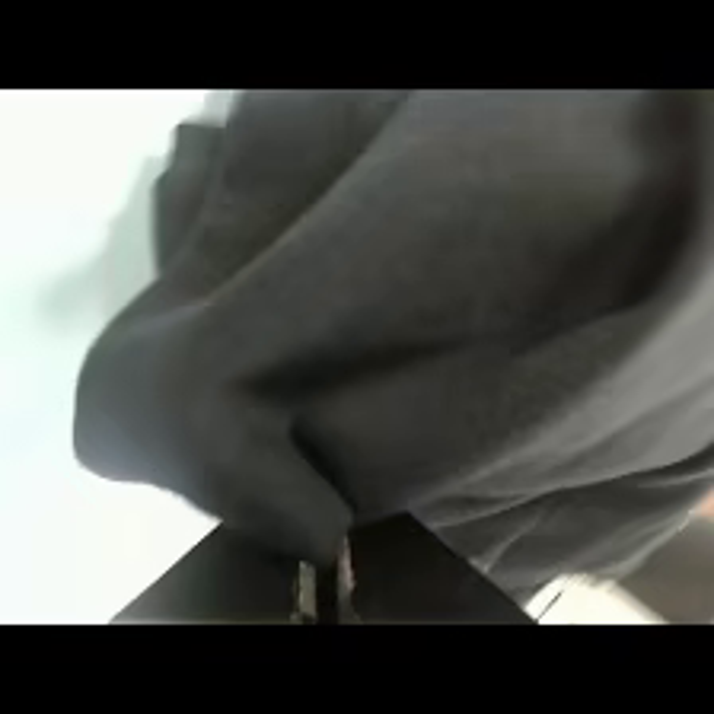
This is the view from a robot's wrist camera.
How far is the spot at (x=113, y=291) from me, looking through this camera, in cm? Roughly is fine. Answer in JSON.
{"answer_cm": 19}

How far from the camera would you say the spot at (x=62, y=537) is, in cm? Roughly is fine. Answer in JSON.
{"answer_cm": 19}

What's the distance to the spot at (x=109, y=180) from the camera position, in cm? Roughly is fine. Answer in JSON.
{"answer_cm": 18}

Tell me the distance from the viewpoint to the spot at (x=81, y=604). In cm, please. Roughly is fine. Answer in JSON.
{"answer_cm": 20}

I'd like the distance from the camera to the spot at (x=49, y=521). In cm, please. Roughly is fine. Answer in JSON.
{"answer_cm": 19}

Estimate depth: the spot at (x=23, y=329). In cm, please. Roughly is fine. Answer in JSON.
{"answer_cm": 17}

Compute the depth of the spot at (x=58, y=387) in camera coordinates. In cm, please. Roughly is fine. Answer in JSON.
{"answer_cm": 18}

How long would a straight line from the spot at (x=113, y=291) to the spot at (x=62, y=537) be, in cm? Roughly is fine. Answer in JSON.
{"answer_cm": 6}

